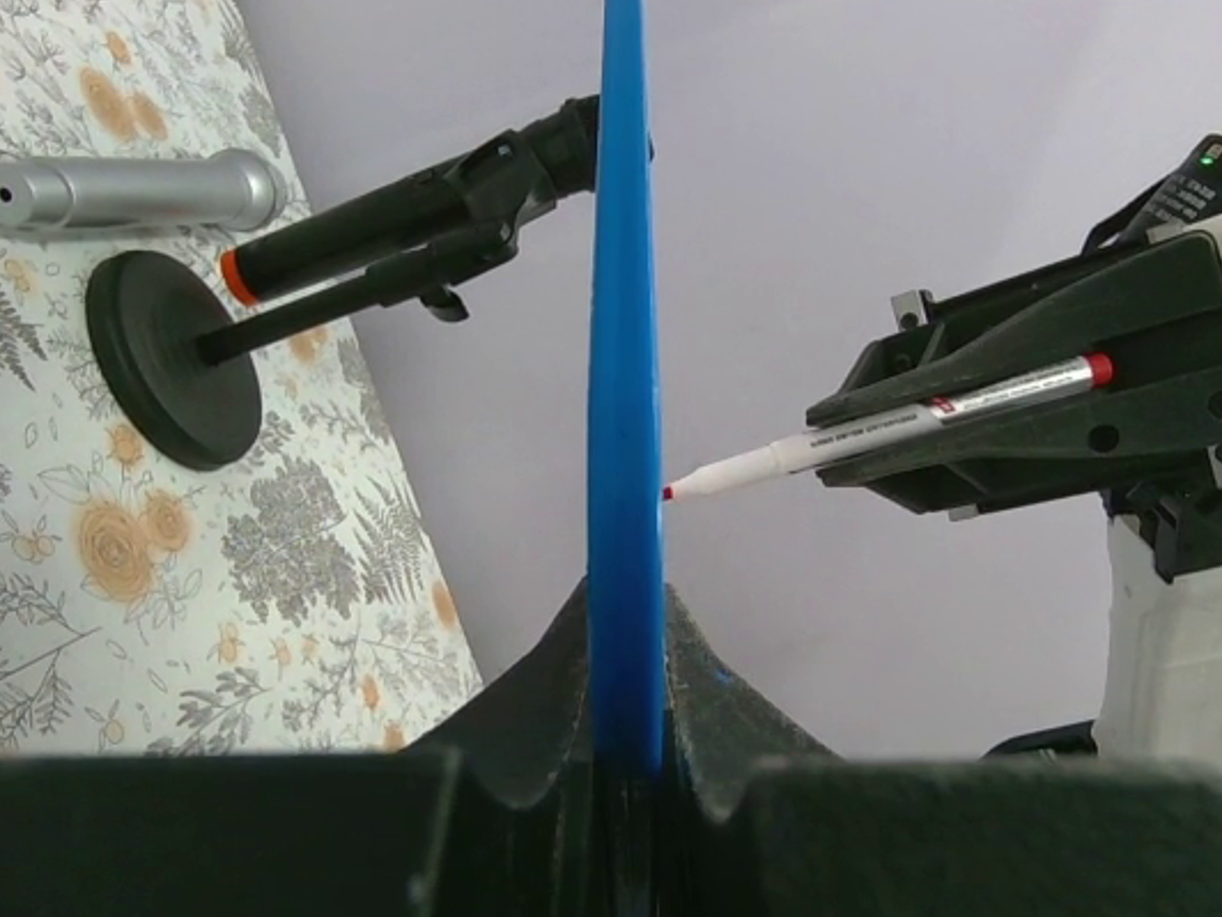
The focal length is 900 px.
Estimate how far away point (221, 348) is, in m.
0.457
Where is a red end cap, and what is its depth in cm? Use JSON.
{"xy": [242, 295], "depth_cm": 49.2}
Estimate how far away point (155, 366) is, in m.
0.421
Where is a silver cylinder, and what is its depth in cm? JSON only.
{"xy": [233, 191], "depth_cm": 51.5}
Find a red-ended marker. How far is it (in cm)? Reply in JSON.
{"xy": [821, 447], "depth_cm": 23.8}
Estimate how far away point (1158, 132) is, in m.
0.722
